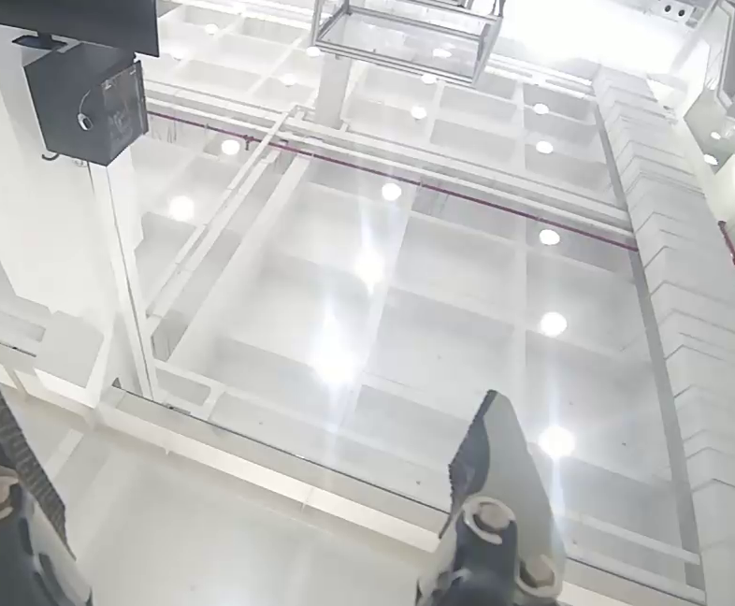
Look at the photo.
How much larger is the depth of the point at (430, 223) than that of the point at (395, 377)? Answer: roughly 1.23 metres
How much larger is the depth of the point at (507, 245) than that of the point at (357, 269)? Answer: roughly 0.62 metres
How much larger is the depth of the point at (256, 127) than that of the point at (254, 553)? Answer: roughly 1.90 metres
